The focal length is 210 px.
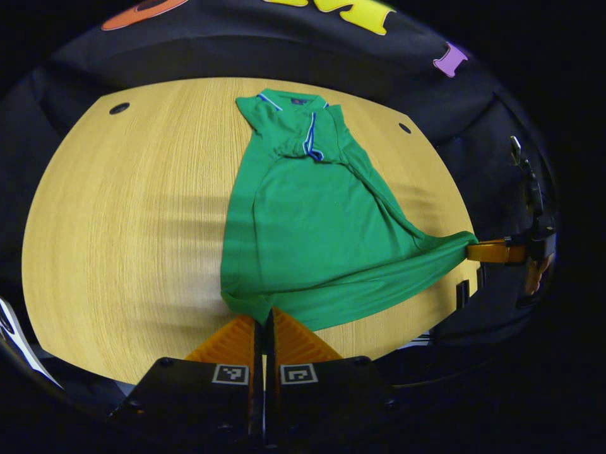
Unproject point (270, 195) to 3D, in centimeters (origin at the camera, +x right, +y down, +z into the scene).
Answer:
(-3.9, -4.3, 24.1)

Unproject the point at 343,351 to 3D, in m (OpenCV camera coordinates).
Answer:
(0.060, 0.177, 0.209)

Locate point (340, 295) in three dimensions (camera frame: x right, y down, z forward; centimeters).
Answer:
(4.6, 8.8, 21.9)

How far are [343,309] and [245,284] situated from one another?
119 millimetres

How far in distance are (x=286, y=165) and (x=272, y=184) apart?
0.139 feet

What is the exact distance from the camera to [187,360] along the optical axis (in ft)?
0.19

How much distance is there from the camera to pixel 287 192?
252 mm

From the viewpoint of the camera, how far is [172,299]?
0.16 meters

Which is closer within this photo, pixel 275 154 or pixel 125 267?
pixel 125 267

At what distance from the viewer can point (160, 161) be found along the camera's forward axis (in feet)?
0.66

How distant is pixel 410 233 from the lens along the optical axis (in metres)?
0.31

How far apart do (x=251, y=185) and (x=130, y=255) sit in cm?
17.1

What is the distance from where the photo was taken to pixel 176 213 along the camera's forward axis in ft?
0.63

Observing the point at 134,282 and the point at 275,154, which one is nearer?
the point at 134,282

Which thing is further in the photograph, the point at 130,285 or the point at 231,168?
the point at 231,168

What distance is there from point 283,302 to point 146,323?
154 mm

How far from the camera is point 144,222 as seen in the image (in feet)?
0.57

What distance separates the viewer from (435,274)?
290 mm

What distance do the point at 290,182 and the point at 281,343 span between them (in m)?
0.22

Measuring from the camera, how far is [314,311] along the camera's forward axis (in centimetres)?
20.5

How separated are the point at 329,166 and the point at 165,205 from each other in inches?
9.30
